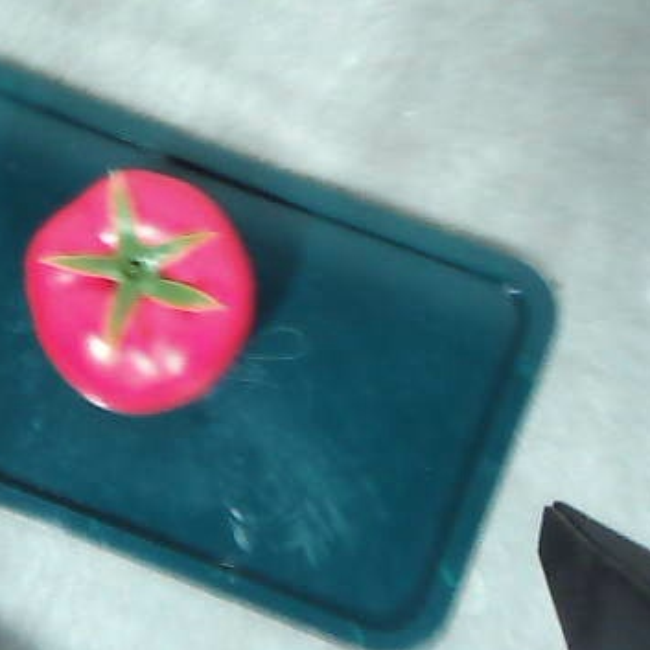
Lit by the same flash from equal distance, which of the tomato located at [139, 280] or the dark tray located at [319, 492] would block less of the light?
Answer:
the tomato
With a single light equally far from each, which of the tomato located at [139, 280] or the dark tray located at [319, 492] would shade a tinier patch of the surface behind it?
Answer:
the tomato
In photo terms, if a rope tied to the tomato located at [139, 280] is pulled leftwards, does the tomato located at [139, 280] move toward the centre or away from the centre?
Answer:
away from the centre
